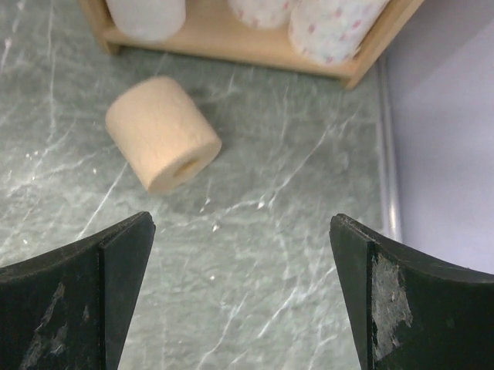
> Which side of the frame should the arm head for if it wants to avoid the tan roll: right or left? Return JSON.
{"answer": "right"}
> To keep a napkin apart from the tan roll, which side of the photo, left or right, should it be placed on? Return JSON.
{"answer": "right"}
